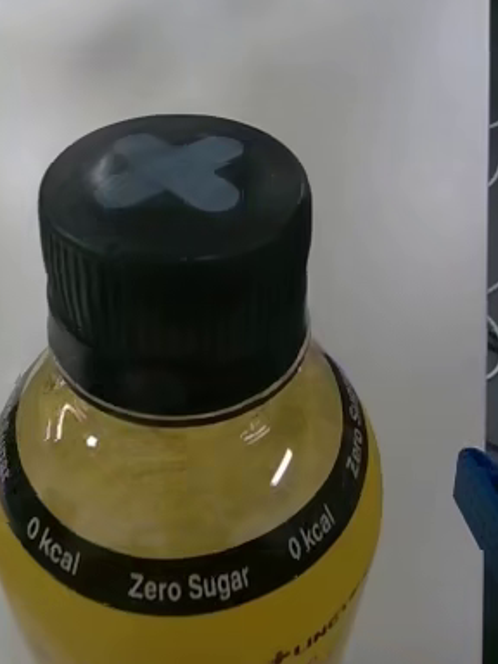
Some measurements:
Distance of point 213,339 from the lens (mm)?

71 millimetres from the camera.

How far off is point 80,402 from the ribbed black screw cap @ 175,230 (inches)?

About 1.2 inches, straight-line.

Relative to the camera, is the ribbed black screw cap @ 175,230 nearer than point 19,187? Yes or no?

Yes.

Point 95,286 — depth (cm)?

Somewhere near 6.8 centimetres.

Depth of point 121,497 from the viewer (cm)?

8.5 centimetres from the camera.

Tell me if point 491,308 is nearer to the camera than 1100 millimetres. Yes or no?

No.

